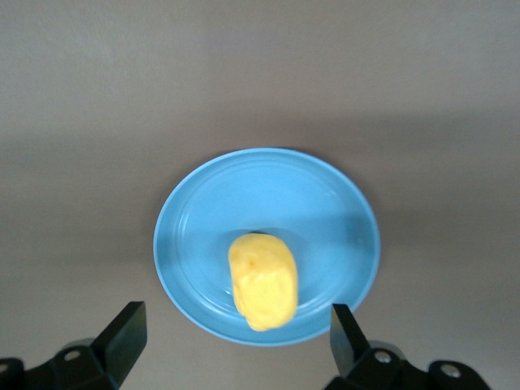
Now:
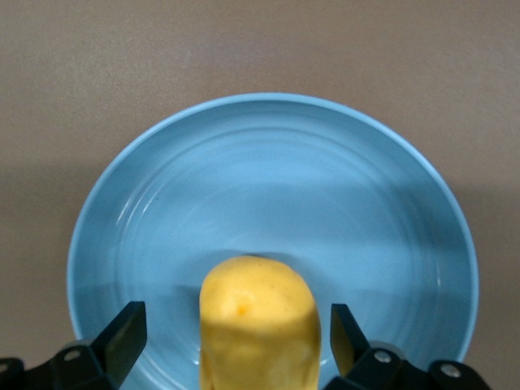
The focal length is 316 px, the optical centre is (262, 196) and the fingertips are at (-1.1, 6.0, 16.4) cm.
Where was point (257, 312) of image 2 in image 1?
[260, 263]
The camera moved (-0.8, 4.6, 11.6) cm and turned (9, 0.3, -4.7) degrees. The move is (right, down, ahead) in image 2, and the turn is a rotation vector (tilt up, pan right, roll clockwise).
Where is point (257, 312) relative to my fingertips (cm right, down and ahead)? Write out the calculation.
Same point in image 1: (260, 263)
Lens distortion: small
With the camera's turn undone = (260, 263) rotated by (-9, -0.3, 4.7) degrees = (250, 317)
Disparity in x = 250 − 257 = -7 px, too small to triangulate
Depth ≈ 13.5 cm
Right of the camera = (x − centre x) × depth / focal length = (257 − 262) × 13.5 / 316 = -0.2 cm
Down from the camera = (y − centre y) × depth / focal length = (312 − 196) × 13.5 / 316 = 5.0 cm
From the fingertips = (right, down, depth) − fingertips = (-0.2, 5.0, 13.5) − (-1.1, 6.0, 16.4) = (0.9, -1.0, -2.9) cm
If I closed now, would that point be between the fingertips? maybe
